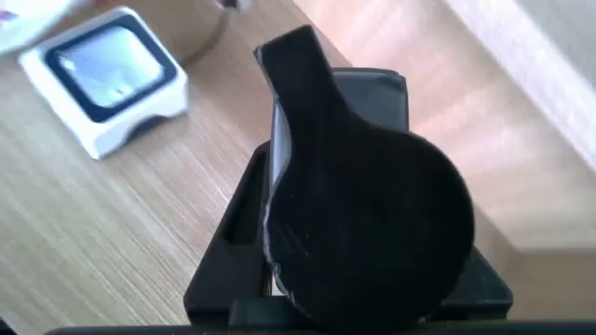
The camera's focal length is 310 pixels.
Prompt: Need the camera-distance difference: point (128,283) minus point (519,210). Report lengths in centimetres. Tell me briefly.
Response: -13.4 centimetres.

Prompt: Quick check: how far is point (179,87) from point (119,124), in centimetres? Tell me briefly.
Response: They're about 6.4 centimetres apart.

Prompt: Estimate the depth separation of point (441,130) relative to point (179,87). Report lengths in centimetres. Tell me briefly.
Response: Approximately 12.2 centimetres.

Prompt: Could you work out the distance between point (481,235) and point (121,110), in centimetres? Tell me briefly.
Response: It's about 48.2 centimetres.

